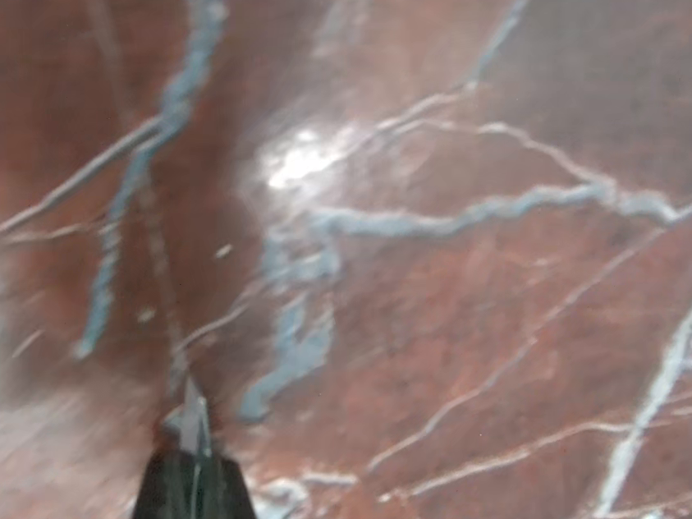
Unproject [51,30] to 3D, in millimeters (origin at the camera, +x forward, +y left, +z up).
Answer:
(54, 33, 24)

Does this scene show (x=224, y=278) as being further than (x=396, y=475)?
No

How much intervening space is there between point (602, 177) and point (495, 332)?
2.9cm

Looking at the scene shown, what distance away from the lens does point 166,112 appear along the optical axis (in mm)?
64

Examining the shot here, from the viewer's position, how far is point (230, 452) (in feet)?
0.332

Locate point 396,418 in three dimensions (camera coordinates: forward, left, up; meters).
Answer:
(0.111, -0.007, -0.026)

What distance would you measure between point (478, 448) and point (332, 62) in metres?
0.083

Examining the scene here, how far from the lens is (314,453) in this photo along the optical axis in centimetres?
10.9

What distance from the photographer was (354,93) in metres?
0.073

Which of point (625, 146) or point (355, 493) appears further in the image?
point (355, 493)

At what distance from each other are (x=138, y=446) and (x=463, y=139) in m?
0.069

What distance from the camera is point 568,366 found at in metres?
0.120

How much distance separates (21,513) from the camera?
91mm

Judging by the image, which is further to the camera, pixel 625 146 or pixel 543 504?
pixel 543 504

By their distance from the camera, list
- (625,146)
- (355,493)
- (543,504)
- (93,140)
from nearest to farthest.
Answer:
(93,140) → (625,146) → (355,493) → (543,504)

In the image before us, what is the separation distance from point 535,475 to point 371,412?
46 mm

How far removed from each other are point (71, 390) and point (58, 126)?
0.041 meters

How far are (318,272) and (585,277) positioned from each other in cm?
4.8

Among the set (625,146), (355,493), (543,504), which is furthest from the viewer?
(543,504)

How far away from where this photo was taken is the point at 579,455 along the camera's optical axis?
137 millimetres

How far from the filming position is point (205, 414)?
9.4cm

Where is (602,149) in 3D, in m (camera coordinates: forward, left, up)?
(0.094, -0.037, 0.016)

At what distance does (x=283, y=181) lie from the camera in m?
0.076
